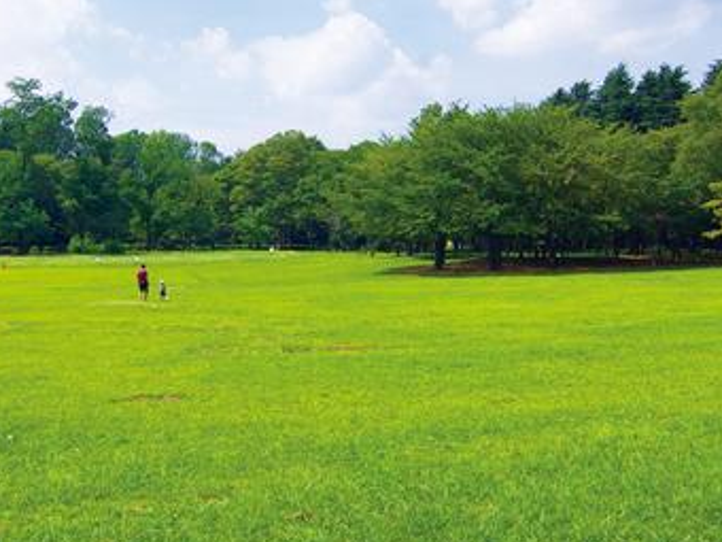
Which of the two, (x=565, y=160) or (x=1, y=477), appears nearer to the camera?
(x=1, y=477)

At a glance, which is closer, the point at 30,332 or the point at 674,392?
the point at 674,392

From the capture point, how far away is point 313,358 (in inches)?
682

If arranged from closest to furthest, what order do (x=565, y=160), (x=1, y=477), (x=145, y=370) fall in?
(x=1, y=477) → (x=145, y=370) → (x=565, y=160)

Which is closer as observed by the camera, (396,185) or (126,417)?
(126,417)

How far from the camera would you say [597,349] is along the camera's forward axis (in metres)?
17.4

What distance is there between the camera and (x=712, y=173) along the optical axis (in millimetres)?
64594

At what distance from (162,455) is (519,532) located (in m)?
4.40

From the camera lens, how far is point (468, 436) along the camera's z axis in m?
10.1

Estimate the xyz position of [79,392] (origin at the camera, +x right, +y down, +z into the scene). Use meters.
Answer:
(-4.60, 1.96, 13.72)

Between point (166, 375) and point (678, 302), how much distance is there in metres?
19.5

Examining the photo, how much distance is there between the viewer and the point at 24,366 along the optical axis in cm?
1674

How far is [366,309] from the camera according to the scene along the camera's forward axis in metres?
29.9

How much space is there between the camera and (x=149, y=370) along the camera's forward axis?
15.9m

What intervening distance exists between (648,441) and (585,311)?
17.2m

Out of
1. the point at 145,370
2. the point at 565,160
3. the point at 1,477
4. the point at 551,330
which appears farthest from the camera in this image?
the point at 565,160

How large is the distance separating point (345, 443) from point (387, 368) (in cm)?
582

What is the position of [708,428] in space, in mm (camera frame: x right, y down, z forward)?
(4131, 1861, 10145)

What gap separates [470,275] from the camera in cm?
5995

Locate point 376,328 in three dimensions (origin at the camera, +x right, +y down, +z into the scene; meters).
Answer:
(0.42, 1.56, 23.20)

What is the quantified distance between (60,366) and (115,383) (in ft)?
9.27

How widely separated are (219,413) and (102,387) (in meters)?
3.27

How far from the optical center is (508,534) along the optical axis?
22.2ft
